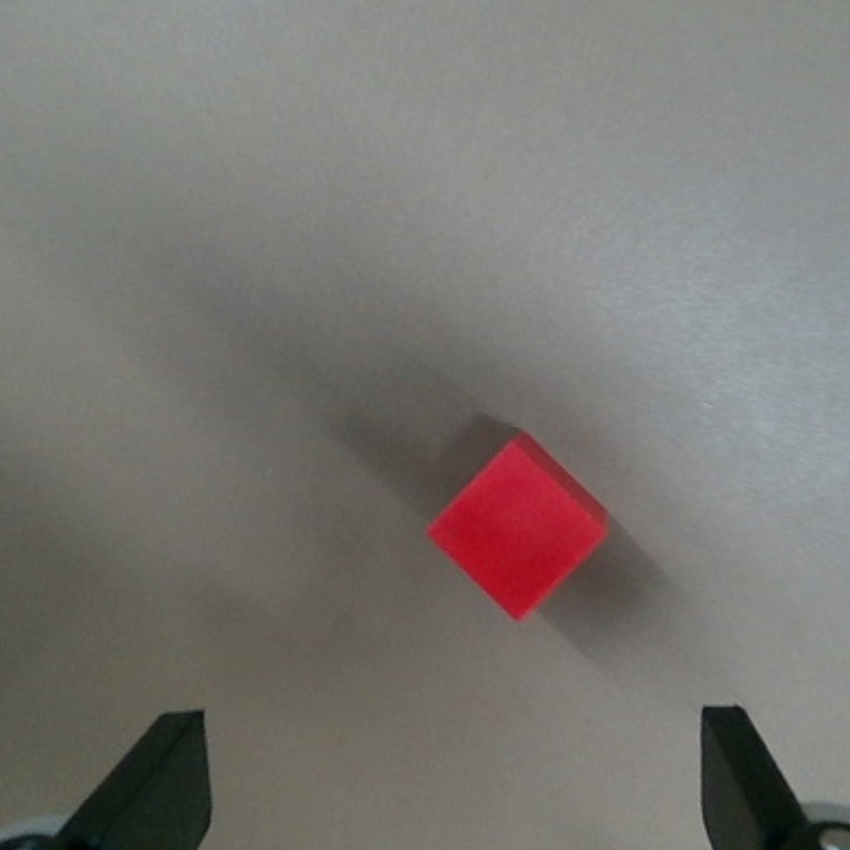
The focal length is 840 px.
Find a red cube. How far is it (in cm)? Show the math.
Location: (521, 527)
Endpoints: (474, 480), (568, 573)
Apparent size = √((568 − 474)² + (573 − 480)²) = 132 px
Actual size ≈ 3.6 cm
Depth = focal length × actual size ÷ apparent size = 840 × 3.6 ÷ 132 = 22.9 cm
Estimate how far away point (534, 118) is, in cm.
25.2
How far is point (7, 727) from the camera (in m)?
0.293
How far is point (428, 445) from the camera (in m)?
0.264
